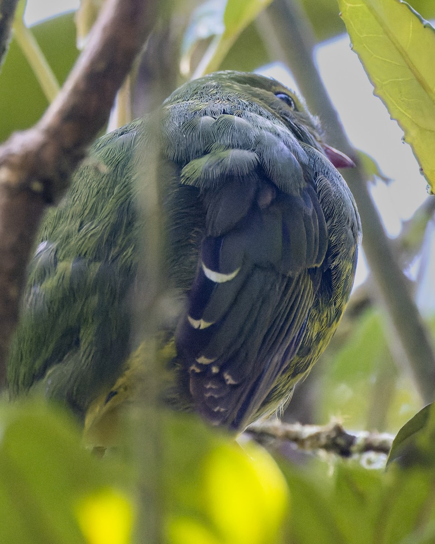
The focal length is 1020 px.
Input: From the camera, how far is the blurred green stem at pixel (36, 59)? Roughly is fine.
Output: 281 mm.
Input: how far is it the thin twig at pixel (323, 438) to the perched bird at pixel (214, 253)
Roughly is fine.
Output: 72 mm.
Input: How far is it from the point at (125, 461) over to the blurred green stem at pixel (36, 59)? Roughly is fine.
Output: 157 mm.
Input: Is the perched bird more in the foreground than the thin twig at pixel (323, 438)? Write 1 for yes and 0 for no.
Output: 1
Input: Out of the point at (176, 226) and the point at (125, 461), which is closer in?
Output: The point at (125, 461).
